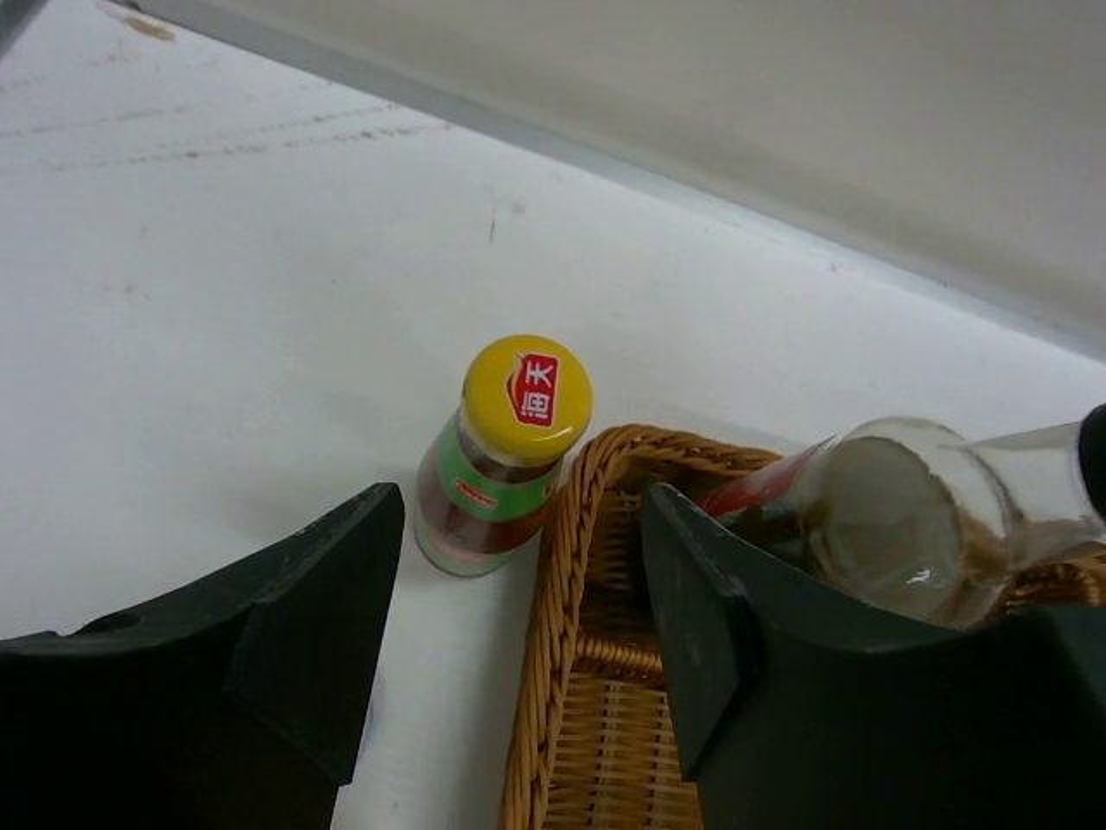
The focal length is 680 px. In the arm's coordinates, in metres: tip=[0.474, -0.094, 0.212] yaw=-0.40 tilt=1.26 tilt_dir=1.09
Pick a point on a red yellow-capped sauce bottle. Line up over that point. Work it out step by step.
Red yellow-capped sauce bottle: pixel (502, 460)
Spot straight below the gripper: (438, 601)
Gap right in the picture ≈ -0.001 m
Gap up in the picture ≈ 0.015 m
Picture right, in the arm's axes = (cos(yaw), sin(yaw)) = (cos(-0.40), sin(-0.40)) = (0.921, -0.389)
Picture up, in the arm's axes = (-sin(yaw), cos(yaw)) = (0.389, 0.921)
Move = gap right · picture right + gap up · picture up = -0.001 · (0.921, -0.389) + 0.015 · (0.389, 0.921) = (0.005, 0.014) m
Target = tip + move = (0.474, -0.094) + (0.005, 0.014) = (0.479, -0.080) m
Length of the move = √(0.005² + 0.014²) = 0.015 m
Lined up before moving (within 0.02 m)? 0.015 < 0.02, so yes
